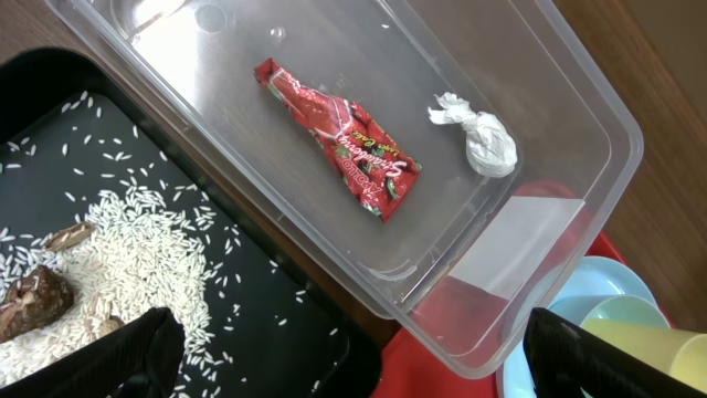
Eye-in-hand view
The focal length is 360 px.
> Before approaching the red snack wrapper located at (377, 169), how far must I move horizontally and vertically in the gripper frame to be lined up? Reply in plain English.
Go 1.8 cm to the right and 2.2 cm down.
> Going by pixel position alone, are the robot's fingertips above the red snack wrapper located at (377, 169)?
No.
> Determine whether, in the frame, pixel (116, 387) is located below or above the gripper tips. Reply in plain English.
Pixel (116, 387) appears below the gripper tips in the frame.
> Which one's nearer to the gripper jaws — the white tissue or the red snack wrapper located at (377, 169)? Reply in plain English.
I'd say the red snack wrapper.
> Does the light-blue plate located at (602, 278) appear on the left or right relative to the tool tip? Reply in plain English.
Should be right.
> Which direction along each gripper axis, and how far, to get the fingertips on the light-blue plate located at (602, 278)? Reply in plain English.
The hand-frame displacement from the fingertips to the light-blue plate located at (602, 278) is 23.1 cm to the right, 13.7 cm down and 19.3 cm forward.
